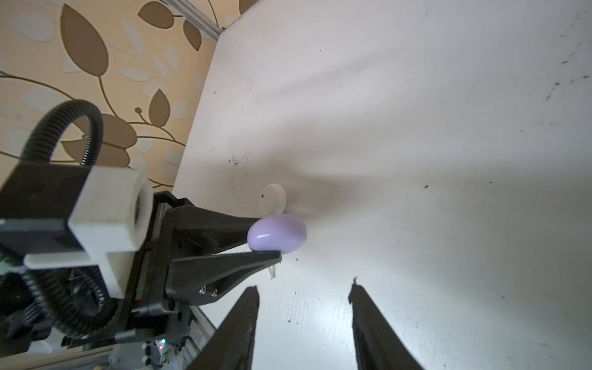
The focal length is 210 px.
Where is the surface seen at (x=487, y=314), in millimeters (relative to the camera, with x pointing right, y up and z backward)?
(128, -89, -145)

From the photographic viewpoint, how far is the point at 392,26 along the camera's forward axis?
10.19 inches

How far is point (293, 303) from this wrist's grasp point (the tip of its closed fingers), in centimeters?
18.2

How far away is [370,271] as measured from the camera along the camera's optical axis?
202 millimetres

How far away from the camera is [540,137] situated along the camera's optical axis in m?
0.15

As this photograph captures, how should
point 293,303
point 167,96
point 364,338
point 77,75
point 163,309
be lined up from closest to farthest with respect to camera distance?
point 364,338
point 163,309
point 293,303
point 77,75
point 167,96

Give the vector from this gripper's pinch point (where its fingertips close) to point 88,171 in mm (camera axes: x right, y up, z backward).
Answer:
(-98, 54, -1)

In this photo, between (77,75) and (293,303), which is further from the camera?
(77,75)

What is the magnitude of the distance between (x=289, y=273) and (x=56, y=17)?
2.591ft

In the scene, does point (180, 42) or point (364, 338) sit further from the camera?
point (180, 42)

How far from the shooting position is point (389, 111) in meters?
0.23

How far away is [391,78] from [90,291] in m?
0.31

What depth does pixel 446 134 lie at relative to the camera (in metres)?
0.19

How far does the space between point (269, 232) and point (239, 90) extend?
44.1 cm

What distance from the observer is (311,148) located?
0.30m

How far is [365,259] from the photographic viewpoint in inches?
8.21

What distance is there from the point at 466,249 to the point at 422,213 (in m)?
0.04

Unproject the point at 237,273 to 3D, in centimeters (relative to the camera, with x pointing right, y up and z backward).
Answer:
(-5.7, -7.7, -18.1)

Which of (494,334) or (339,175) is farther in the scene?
(339,175)

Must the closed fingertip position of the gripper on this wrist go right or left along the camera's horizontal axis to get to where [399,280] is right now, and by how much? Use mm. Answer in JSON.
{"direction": "right", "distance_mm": 86}

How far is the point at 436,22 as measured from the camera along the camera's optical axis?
222mm

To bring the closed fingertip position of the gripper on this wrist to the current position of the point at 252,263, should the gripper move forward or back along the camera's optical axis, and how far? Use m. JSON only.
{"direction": "forward", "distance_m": 0.066}

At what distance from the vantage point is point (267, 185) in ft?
1.12

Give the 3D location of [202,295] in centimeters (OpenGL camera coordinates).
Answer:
(-7.9, -8.5, -16.2)

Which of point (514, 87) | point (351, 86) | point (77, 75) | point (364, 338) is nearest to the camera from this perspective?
point (364, 338)

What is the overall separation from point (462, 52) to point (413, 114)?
0.217 feet

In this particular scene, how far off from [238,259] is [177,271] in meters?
0.04
